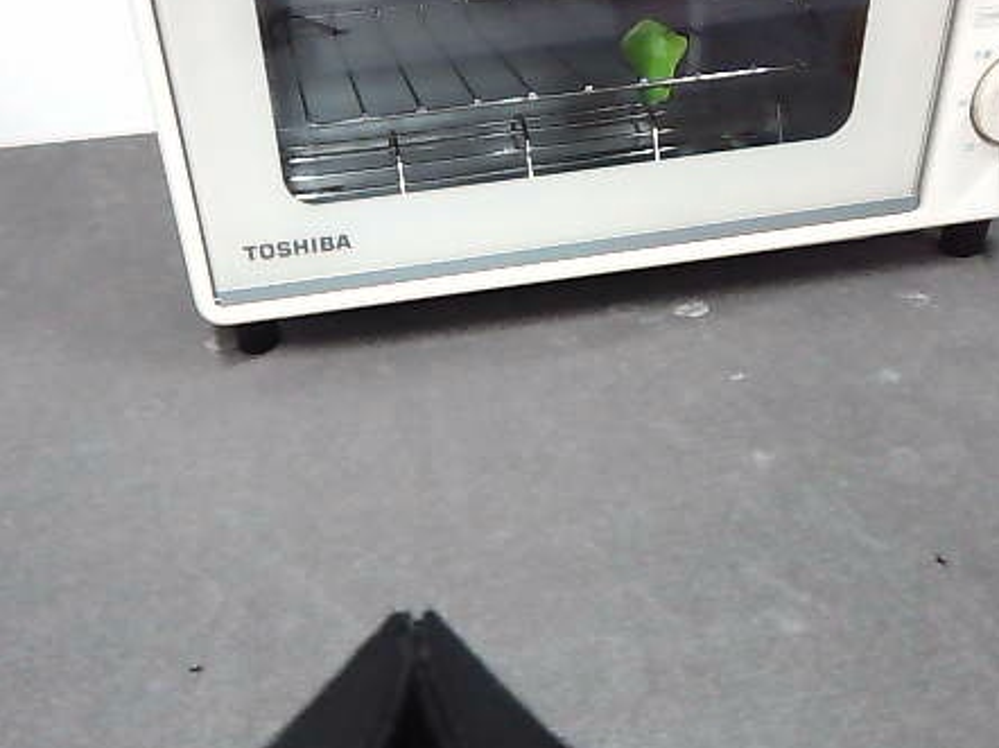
**Question:** Which side would I find the oven near (830, 64) on relative to my fingers, left or right?
**Answer:** right

**Question:** remaining gripper advance to the oven near (830, 64)? No need to be exact.
**Answer:** roughly 31 cm

**Question:** how far is the oven near (830, 64) off the gripper line vertically in the hand cam
No need to be exact.
**Answer:** 7 cm up

